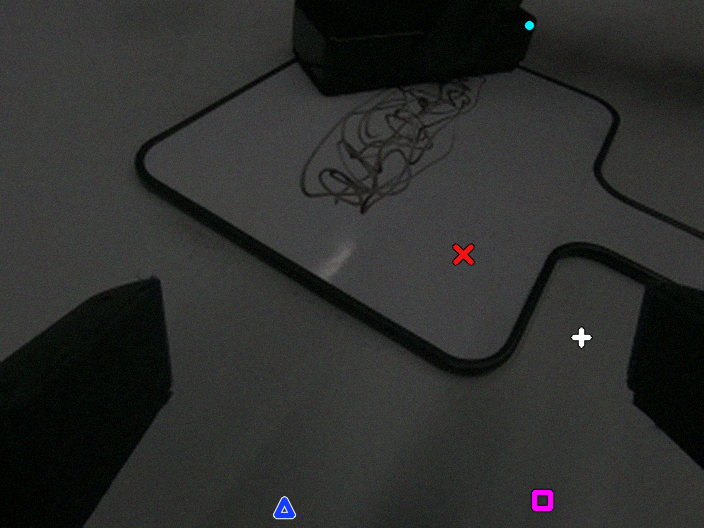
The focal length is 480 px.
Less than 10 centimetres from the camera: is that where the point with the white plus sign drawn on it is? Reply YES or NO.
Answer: NO
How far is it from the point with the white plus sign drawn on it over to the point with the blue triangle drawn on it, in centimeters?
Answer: My estimate is 11.2 centimetres.
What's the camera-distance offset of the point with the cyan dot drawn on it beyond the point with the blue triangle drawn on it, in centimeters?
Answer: Estimated 13.2 centimetres.
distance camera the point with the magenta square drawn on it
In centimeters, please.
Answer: 12.8 centimetres or so.
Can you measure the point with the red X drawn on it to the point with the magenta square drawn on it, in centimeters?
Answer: Estimated: 8.5 centimetres.
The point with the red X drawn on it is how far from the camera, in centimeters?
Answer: Roughly 17.8 centimetres.
